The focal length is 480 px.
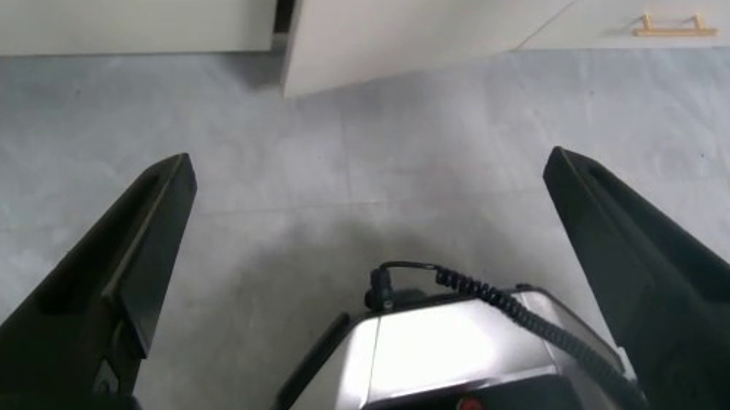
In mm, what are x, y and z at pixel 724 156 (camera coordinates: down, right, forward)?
(-96, 712, 979)

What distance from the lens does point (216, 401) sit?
67.1 cm

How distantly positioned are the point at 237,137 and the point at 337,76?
182mm

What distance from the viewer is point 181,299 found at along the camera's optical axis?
679mm

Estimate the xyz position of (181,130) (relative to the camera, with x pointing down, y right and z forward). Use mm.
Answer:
(-113, -279, 708)

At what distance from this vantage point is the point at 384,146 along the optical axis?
0.79m

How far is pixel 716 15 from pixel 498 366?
2.117 ft

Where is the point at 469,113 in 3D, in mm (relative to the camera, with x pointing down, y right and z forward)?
(-161, 180, 840)

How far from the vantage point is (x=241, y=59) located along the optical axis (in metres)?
0.74

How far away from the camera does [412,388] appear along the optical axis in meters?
0.54

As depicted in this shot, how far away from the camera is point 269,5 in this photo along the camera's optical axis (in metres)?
0.52

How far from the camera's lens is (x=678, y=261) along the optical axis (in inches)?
3.94

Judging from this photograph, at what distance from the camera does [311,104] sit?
2.508ft

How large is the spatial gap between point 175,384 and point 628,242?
0.69 metres

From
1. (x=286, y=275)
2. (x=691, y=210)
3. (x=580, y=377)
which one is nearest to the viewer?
(x=580, y=377)

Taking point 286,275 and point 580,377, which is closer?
point 580,377

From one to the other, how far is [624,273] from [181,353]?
0.67 m

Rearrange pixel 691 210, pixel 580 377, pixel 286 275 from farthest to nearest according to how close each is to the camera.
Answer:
pixel 691 210 > pixel 286 275 > pixel 580 377

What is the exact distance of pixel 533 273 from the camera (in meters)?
0.83

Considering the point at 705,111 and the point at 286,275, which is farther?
the point at 705,111

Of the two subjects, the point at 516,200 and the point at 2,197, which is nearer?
the point at 2,197

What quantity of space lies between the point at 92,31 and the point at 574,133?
792 mm

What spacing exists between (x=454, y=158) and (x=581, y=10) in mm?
286
